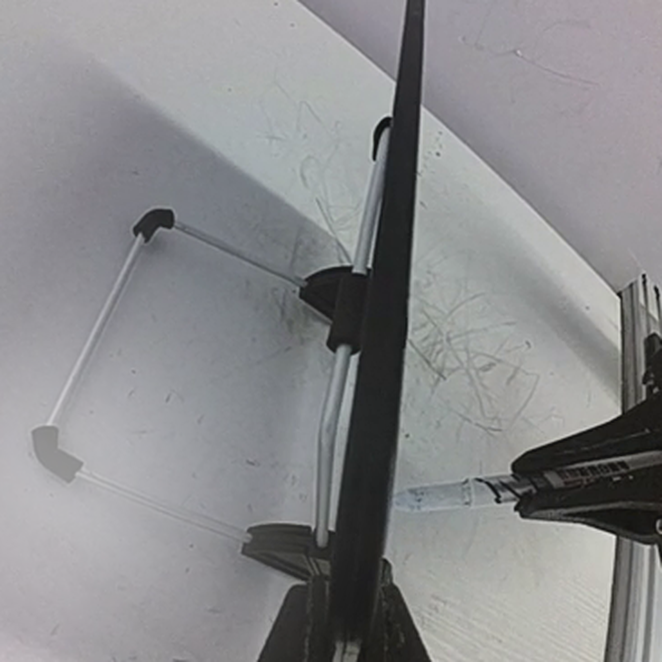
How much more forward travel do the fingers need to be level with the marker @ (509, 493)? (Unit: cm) roughly 8.4 cm
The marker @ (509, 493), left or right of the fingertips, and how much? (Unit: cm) 5.3 cm to the right
